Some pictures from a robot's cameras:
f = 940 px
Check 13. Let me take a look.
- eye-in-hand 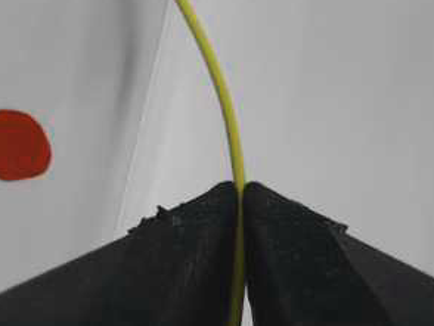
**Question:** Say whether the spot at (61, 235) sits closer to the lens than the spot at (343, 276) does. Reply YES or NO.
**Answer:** NO

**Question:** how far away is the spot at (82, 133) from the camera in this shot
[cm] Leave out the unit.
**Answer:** 20.2

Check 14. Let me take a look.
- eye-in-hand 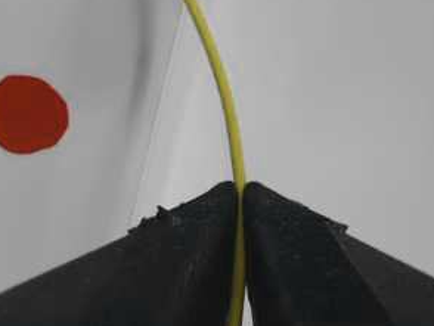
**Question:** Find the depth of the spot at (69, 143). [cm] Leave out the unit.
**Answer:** 19.4

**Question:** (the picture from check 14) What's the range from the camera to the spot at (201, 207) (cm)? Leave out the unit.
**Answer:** 11.8

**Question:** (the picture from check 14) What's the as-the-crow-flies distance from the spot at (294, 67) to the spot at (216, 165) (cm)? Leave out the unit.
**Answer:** 3.0

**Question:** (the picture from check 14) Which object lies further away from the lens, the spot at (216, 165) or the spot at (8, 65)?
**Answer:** spot at (216, 165)

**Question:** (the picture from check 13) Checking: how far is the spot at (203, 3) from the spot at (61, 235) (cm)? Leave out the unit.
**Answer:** 6.4

